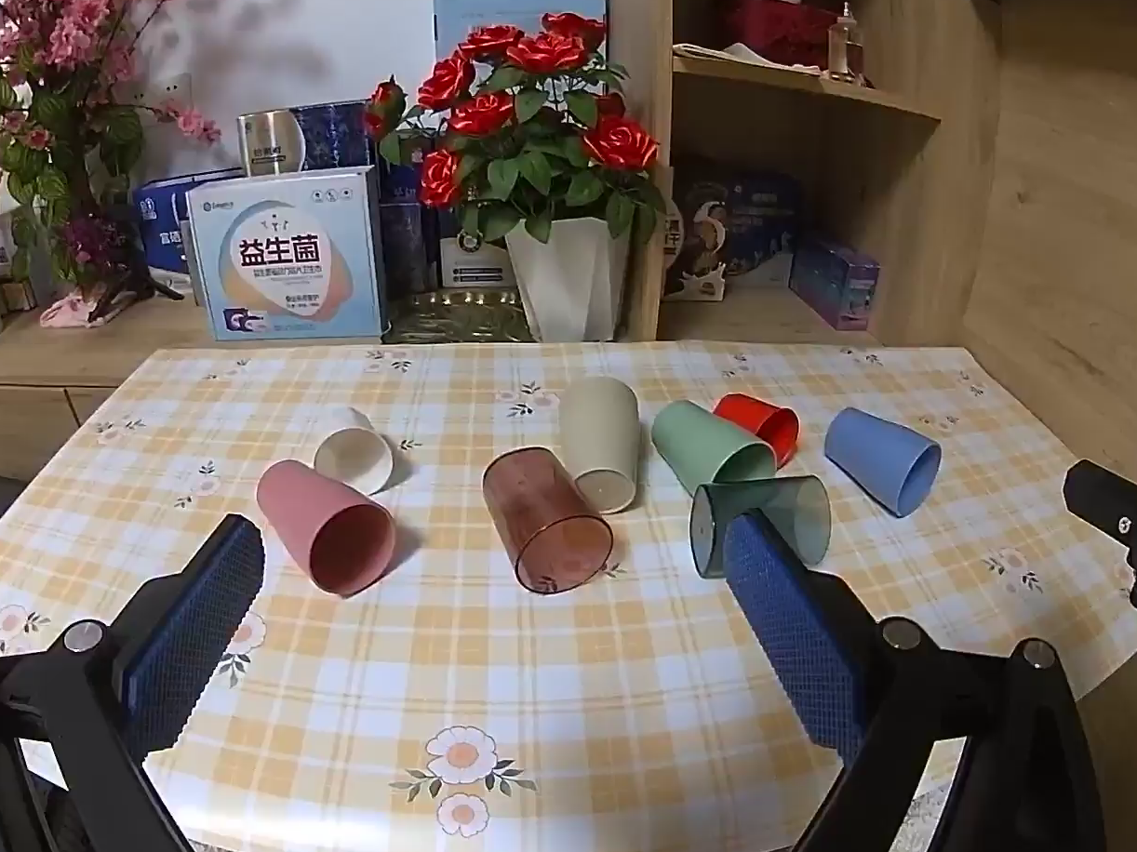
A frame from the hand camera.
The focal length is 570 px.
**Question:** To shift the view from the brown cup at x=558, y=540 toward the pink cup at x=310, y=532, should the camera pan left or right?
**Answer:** Left.

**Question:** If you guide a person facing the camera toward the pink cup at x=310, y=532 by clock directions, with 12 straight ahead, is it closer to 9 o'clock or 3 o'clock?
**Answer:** 3 o'clock.

